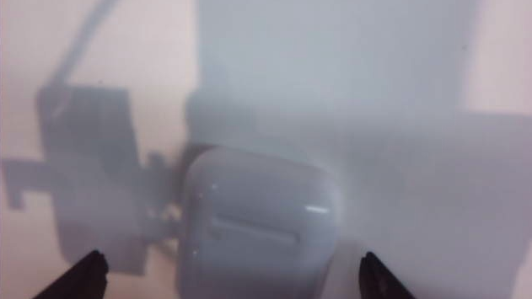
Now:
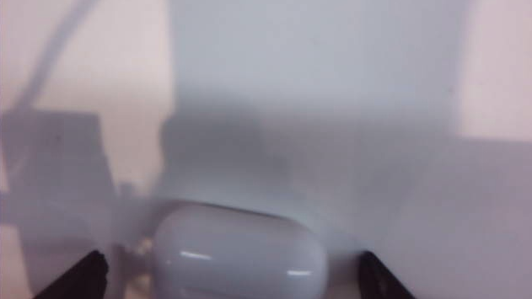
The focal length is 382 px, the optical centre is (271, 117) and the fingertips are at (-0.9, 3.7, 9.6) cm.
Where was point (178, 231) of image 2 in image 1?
[209, 168]
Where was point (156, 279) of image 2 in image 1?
[188, 211]
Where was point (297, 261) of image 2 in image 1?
[316, 198]
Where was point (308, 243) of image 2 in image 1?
[325, 186]
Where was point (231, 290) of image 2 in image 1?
[257, 218]
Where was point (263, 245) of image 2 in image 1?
[286, 183]
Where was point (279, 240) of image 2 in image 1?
[300, 181]
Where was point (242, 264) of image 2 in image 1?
[267, 196]
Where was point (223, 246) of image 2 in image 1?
[250, 180]
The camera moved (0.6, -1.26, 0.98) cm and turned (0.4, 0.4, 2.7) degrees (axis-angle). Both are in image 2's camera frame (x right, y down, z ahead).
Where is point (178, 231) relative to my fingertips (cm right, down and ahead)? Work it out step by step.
Match in image 1: (209, 168)
Lens distortion: small
Corrected for the turn = (209, 168) rotated by (-0.4, -0.4, -2.7) degrees = (209, 174)
Shift in y = 174 − 231 = -57 px
Pixels from centre = 174 − 117 = 57 px
Depth = (focal length × move down − pixels from centre × move ahead) ÷ shift = (382 × (-1.26) − 57 × 0.98) ÷ (-57) = (-481.32 − 55.86) ÷ (-57) = -537.18 ÷ (-57) = 9.4 cm
Right of the camera = (x − centre x) × depth ÷ focal length = (178 − 271) × 9.4 ÷ 382 = -2.3 cm
Down from the camera = (y − centre y) × depth ÷ focal length = (231 − 117) × 9.4 ÷ 382 = 2.8 cm
From the fingertips = (right, down, depth) − fingertips = (-2.3, 2.8, 9.4) − (-0.9, 3.7, 9.6) = (-1.4, -0.9, -0.2) cm
If I closed now, would that point be between the fingertips? yes
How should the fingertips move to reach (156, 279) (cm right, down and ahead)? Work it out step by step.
Match in image 1: (188, 211)
Lens distortion: small
Corrected for the turn = (188, 211) rotated by (-0.4, -0.4, -2.7) degrees = (190, 218)
Shift in y = 218 − 279 = -61 px
Pixels from centre = 218 − 117 = 101 px
Depth = (focal length × move down − pixels from centre × move ahead) ÷ shift = (382 × (-1.26) − 101 × 0.98) ÷ (-61) = (-481.32 − 98.98) ÷ (-61) = -580.3 ÷ (-61) = 9.5 cm
Right of the camera = (x − centre x) × depth ÷ focal length = (156 − 271) × 9.5 ÷ 382 = -2.9 cm
Down from the camera = (y − centre y) × depth ÷ focal length = (279 − 117) × 9.5 ÷ 382 = 4.0 cm
From the fingertips = (right, down, depth) − fingertips = (-2.9, 4.0, 9.5) − (-0.9, 3.7, 9.6) = (-2.0, 0.3, -0.1) cm
If I closed now, would that point be between the fingertips? yes
